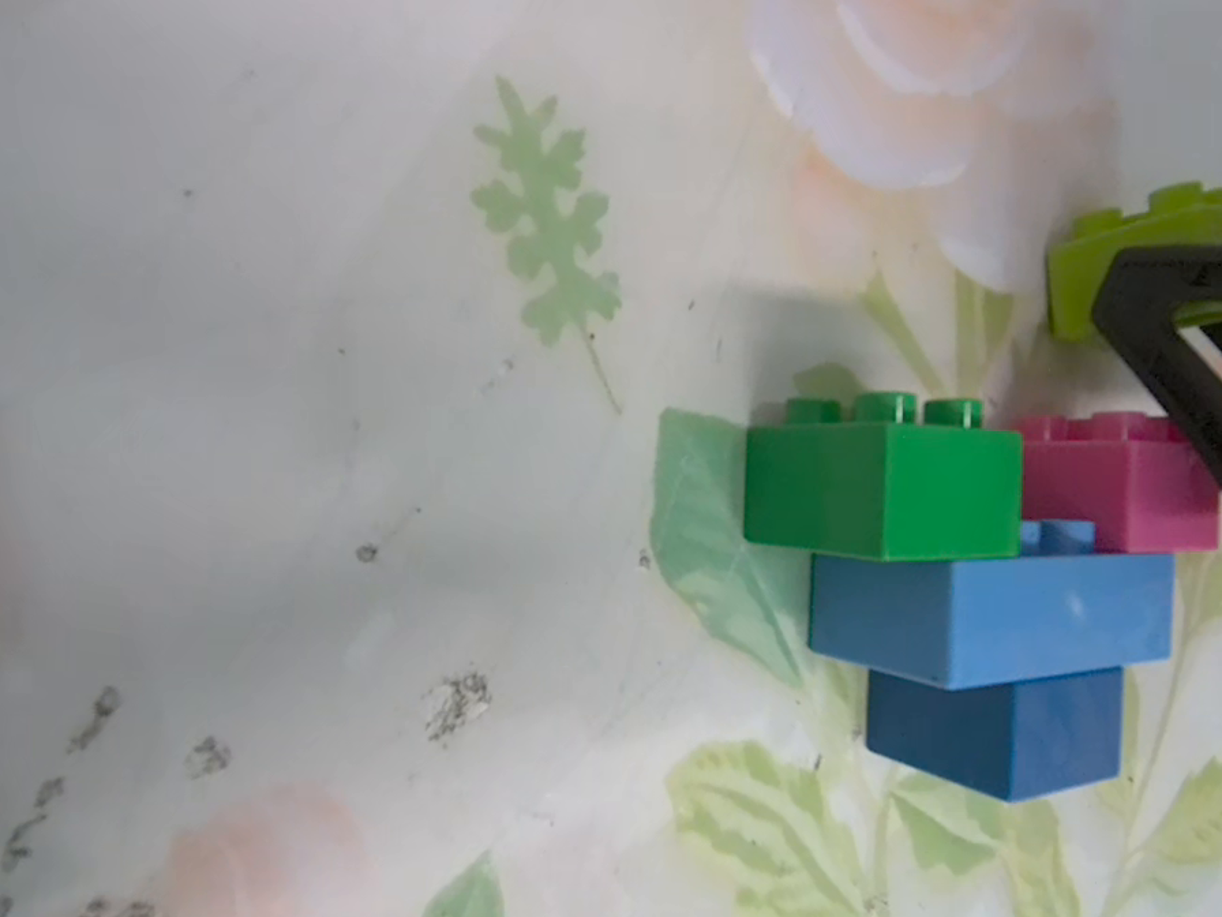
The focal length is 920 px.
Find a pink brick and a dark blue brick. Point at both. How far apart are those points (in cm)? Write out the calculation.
Pink brick: at (1121, 486), depth ≈ 16.9 cm
Dark blue brick: at (992, 734), depth ≈ 16.0 cm
Gap across the image ≈ 4.9 cm
Depth gap = 16.9 − 16.0 = 0.9 cm
Total distance = √(gap across the image² + depth gap²) = √(4.9² + 0.9²) = 5.0 cm
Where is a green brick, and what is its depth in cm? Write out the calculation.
Pixel: (880, 486)
Opposite edges: (745, 473), (1022, 479)
Apparent span = √((1022 − 745)² + (479 − 473)²) = 277 px
Actual span ≈ 4.5 cm
Distance from the camera = focal length × actual span ÷ apparent span = 920 × 4.5 ÷ 277 = 14.9 cm
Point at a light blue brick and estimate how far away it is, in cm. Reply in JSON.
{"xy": [992, 610], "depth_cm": 14.9}
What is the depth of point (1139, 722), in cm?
23.0
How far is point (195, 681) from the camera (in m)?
0.117
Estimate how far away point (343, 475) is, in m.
0.126
